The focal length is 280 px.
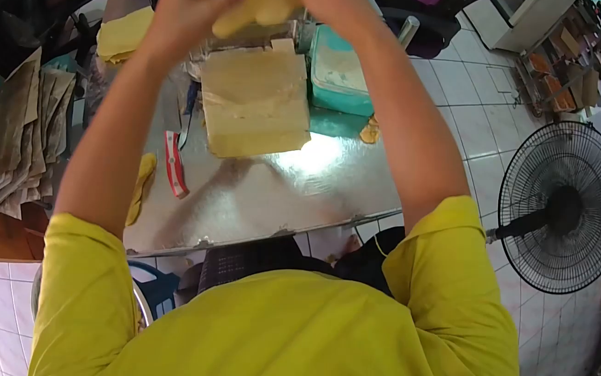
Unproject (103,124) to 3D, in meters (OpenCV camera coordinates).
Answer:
(-0.174, -0.056, 0.204)

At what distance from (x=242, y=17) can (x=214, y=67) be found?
16.1 centimetres

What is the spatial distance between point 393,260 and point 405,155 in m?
0.122

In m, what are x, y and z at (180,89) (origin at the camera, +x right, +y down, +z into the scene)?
(-0.218, -0.183, 0.467)

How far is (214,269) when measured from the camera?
50.6 centimetres

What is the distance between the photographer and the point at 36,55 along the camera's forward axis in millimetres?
500

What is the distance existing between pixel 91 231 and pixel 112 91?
0.451 feet

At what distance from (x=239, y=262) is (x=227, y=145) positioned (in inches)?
8.58

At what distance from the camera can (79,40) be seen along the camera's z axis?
105.1 cm

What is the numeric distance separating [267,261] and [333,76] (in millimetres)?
383

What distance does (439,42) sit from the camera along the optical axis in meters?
0.846

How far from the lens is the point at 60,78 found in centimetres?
59.1

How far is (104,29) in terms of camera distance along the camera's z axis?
1.401ft

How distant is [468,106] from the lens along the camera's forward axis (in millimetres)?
1380

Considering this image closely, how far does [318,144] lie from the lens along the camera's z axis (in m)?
1.755

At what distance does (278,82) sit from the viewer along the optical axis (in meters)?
0.445

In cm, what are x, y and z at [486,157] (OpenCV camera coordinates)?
(107.1, -15.1, 135.2)
